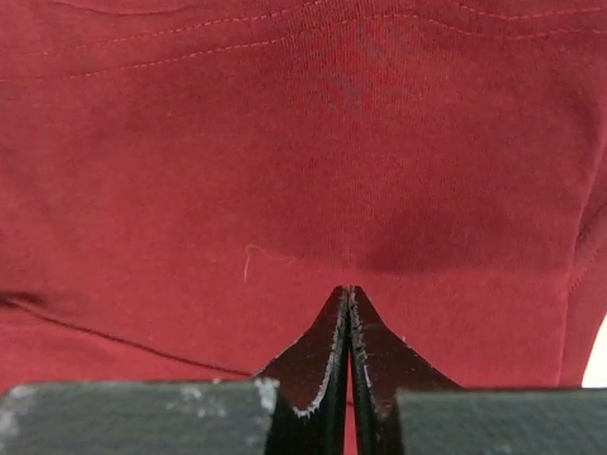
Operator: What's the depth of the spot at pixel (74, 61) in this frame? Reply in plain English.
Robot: Depth: 14.0cm.
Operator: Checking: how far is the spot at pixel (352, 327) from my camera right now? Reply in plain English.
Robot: Around 11.2cm.
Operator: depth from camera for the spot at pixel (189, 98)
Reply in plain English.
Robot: Maybe 14.1cm.
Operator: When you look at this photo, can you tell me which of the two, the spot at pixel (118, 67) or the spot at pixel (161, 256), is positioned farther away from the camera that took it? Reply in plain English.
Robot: The spot at pixel (161, 256), it's more distant.
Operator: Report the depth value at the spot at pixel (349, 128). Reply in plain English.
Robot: About 13.8cm from the camera.
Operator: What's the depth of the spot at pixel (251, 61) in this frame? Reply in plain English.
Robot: About 13.2cm from the camera.
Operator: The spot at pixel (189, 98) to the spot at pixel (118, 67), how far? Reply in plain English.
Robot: Estimated: 2.0cm.
